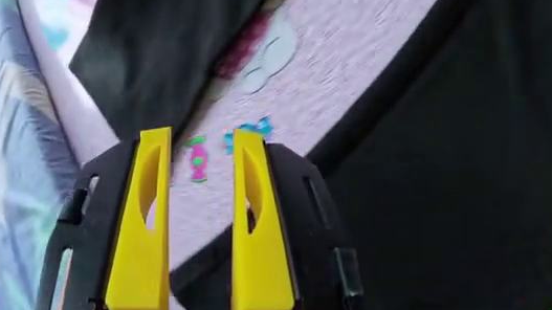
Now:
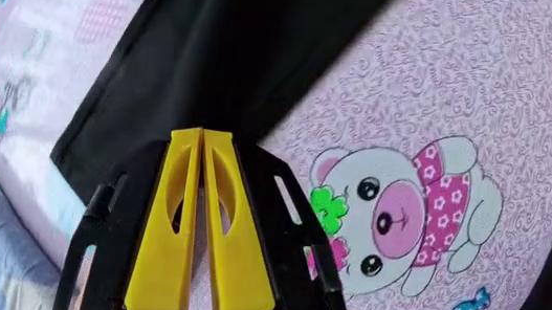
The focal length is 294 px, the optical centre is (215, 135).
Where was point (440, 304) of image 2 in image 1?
[357, 81]
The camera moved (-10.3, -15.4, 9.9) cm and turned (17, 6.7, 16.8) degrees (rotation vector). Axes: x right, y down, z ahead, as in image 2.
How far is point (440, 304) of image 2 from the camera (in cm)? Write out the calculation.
Same point in image 1: (357, 81)
Lens distortion: too large to triangulate
Depth ≈ 18.9 cm
